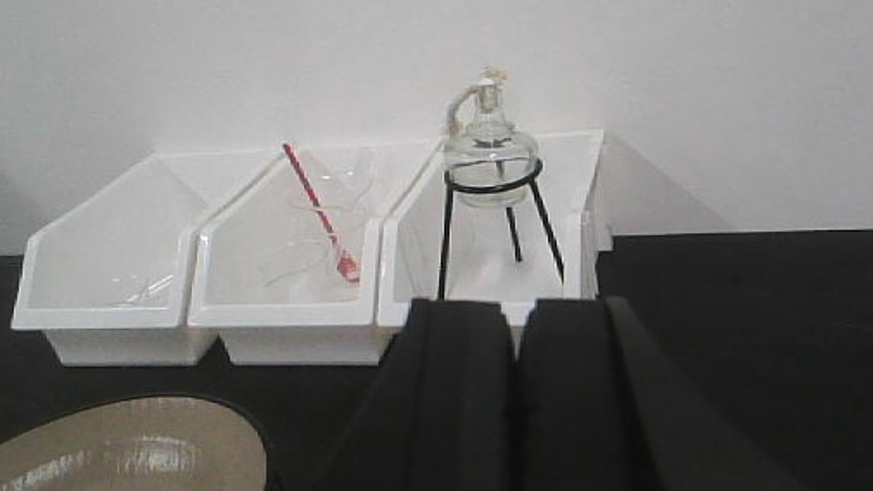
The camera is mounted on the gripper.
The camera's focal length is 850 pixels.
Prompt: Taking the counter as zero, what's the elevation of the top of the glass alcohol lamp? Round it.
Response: 19 cm

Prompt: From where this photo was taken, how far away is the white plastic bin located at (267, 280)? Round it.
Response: 74 cm

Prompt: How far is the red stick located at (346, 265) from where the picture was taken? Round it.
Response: 80 cm

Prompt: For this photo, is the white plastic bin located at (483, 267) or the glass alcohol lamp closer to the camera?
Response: the glass alcohol lamp

